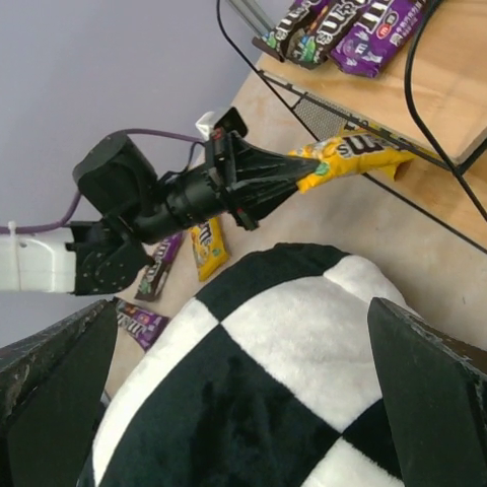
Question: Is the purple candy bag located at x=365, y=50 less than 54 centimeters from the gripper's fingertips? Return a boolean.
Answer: true

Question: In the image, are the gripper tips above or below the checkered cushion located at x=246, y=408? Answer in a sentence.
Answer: In the image, the gripper tips are above the checkered cushion located at x=246, y=408.

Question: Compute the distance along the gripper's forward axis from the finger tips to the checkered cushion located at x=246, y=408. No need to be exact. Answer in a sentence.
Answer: Along where the gripper points, the separation between its tips and the checkered cushion is 2 centimeters.

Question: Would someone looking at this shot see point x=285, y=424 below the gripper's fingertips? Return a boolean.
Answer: True.

